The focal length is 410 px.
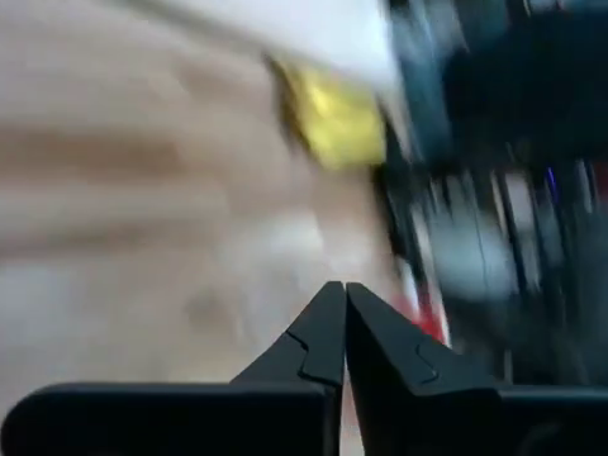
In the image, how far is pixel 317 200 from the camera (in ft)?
1.73

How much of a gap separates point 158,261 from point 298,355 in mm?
284

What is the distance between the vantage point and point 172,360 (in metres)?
0.32

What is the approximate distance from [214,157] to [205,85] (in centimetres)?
7.3

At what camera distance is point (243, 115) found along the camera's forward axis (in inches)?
17.40

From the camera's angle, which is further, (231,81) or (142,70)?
(231,81)

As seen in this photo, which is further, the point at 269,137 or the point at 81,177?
the point at 269,137

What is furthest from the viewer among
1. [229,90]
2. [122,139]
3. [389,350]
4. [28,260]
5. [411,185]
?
[411,185]

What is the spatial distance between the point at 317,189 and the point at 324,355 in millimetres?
471

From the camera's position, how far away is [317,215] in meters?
0.52

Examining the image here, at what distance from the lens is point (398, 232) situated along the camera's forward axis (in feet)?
2.25

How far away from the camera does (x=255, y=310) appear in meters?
0.40

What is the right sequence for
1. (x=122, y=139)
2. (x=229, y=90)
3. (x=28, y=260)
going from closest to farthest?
(x=28, y=260) < (x=122, y=139) < (x=229, y=90)

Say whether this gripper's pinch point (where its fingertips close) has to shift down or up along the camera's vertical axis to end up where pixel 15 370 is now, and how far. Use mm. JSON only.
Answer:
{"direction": "down", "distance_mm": 62}

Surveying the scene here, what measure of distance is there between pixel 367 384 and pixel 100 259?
261mm

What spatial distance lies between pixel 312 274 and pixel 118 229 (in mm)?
242

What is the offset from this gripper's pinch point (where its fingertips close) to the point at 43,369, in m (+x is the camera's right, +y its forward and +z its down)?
(-0.170, 0.139, 0.066)

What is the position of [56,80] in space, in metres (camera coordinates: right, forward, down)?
(-0.171, 0.286, -0.102)

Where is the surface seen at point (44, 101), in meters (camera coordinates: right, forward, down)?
(-0.174, 0.278, -0.085)

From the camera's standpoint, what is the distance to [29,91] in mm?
271

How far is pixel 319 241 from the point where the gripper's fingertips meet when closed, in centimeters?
40.6

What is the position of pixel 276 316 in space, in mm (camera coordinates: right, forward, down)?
(-28, 425, 91)

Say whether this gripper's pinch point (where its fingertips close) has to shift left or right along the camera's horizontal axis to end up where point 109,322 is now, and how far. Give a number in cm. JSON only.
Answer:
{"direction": "left", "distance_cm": 14.7}

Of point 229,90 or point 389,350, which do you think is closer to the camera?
point 389,350

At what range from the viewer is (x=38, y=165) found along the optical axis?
0.27 m

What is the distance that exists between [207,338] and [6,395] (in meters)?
0.14

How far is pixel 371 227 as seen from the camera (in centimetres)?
63.8
